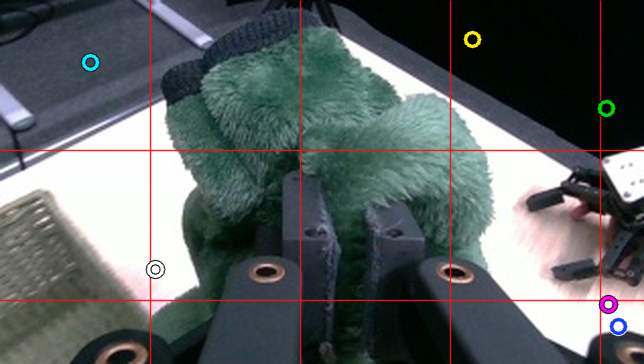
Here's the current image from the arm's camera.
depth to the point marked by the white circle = 40.7 cm.
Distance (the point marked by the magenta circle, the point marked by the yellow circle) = 85.6 cm.
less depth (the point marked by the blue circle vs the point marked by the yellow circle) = The point marked by the blue circle.
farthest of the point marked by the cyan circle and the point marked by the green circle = The point marked by the cyan circle.
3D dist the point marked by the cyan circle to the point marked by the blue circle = 166.6 cm.
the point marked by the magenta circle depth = 49.0 cm.
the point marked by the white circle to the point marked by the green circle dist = 96.4 cm.
